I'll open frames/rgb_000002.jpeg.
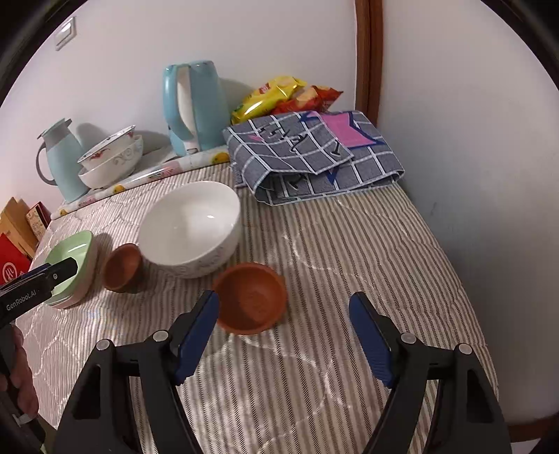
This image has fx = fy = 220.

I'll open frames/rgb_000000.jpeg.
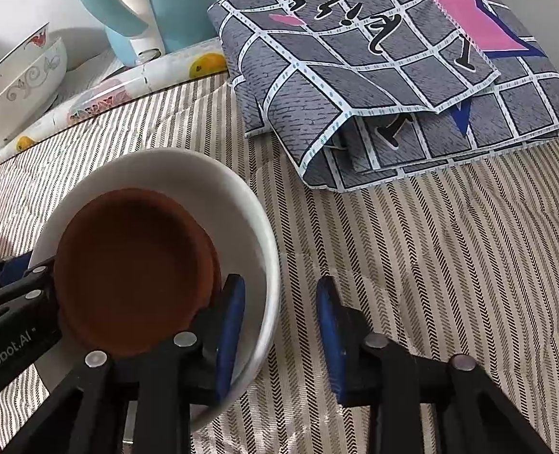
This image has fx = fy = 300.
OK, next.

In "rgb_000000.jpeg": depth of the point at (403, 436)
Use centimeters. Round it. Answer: 5 cm.
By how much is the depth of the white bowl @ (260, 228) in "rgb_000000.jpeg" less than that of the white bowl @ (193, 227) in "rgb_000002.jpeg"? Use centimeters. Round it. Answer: 15 cm.
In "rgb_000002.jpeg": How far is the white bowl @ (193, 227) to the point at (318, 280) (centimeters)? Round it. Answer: 17 cm.
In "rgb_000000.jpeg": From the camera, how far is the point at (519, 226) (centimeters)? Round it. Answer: 14 cm.
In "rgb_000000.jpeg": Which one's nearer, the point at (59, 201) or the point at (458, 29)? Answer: The point at (458, 29).
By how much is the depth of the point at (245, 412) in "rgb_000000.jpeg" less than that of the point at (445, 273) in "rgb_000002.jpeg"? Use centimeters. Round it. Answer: 9 cm.
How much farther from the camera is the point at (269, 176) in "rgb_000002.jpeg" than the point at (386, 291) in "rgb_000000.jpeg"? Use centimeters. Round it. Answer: 17 cm.
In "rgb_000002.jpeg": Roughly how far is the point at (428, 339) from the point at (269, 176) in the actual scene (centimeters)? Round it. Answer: 30 cm.
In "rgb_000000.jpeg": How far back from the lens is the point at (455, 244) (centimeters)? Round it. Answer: 15 cm.
